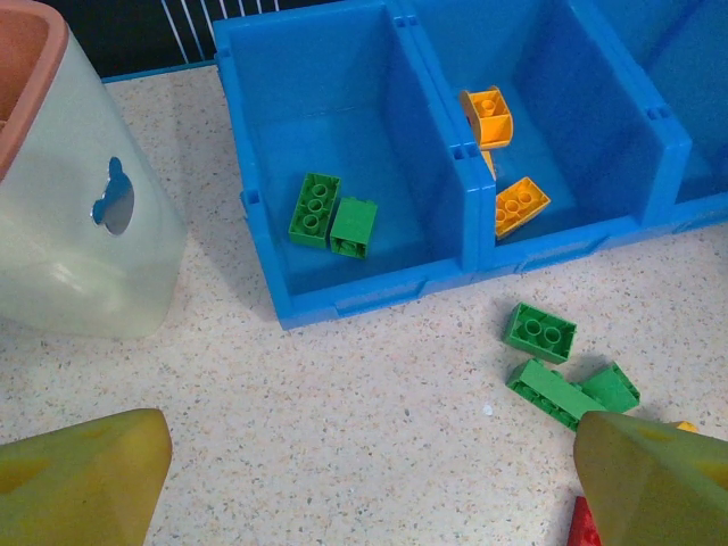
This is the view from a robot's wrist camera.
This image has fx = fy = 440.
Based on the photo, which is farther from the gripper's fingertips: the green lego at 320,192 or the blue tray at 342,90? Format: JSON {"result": "blue tray"}
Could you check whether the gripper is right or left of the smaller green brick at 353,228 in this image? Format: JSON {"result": "right"}
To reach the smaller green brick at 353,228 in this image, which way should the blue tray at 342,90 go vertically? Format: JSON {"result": "down"}
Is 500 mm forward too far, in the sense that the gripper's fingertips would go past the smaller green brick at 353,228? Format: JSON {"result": true}
